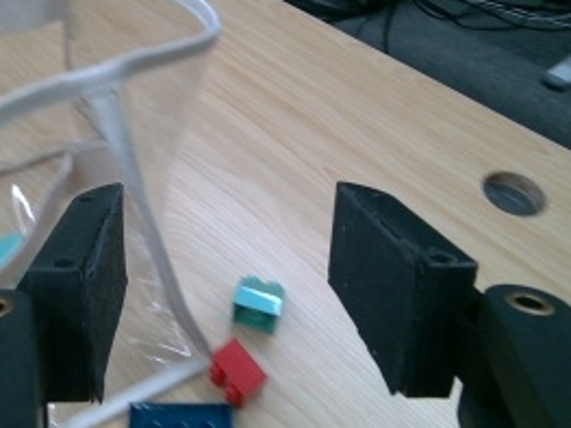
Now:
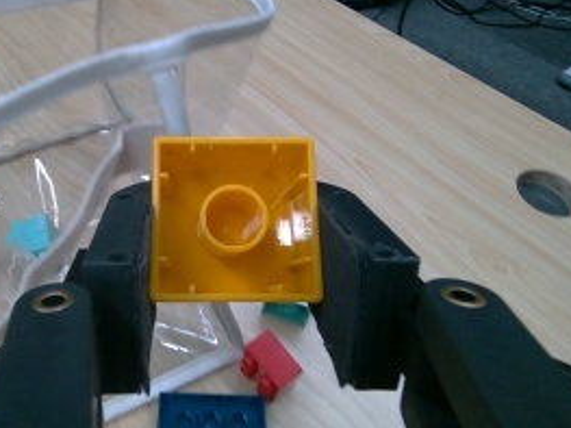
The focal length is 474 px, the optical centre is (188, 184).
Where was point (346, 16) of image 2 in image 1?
[316, 28]
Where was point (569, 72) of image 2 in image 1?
[554, 72]
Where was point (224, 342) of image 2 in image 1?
[194, 351]
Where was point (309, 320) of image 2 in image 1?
[280, 328]
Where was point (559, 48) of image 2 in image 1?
[543, 49]
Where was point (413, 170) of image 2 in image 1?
[381, 176]
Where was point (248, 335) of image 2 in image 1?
[215, 344]
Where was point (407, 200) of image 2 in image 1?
hidden
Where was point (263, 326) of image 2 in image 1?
[231, 335]
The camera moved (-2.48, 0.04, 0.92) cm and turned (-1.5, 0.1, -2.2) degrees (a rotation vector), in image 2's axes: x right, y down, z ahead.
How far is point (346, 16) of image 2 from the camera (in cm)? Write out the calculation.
In image 1: (316, 28)
Lens distortion: small
With the camera's turn undone = (316, 28) rotated by (1.5, -0.1, 2.2) degrees = (322, 19)
Parallax in x = 322 - 346 = -24 px
Pixels from centre = 322 - 188 = 134 px
Depth = (focal length * move right - pixels from centre * move ahead) / parallax = (474 * (-2.48) - 134 * 0.92) / (-24) = (-1175.52 - 123.28) / (-24) = -1298.8 / (-24) = 54.1 cm
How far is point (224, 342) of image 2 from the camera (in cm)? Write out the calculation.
In image 1: (194, 351)
Lens distortion: small
With the camera's turn undone = (194, 351) rotated by (1.5, -0.1, 2.2) degrees = (187, 337)
Parallax in x = 187 - 224 = -37 px
Pixels from centre = 187 - 188 = -1 px
Depth = (focal length * move right - pixels from centre * move ahead) / parallax = (474 * (-2.48) - (-1) * 0.92) / (-37) = (-1175.52 - (-0.92)) / (-37) = -1174.6 / (-37) = 31.7 cm
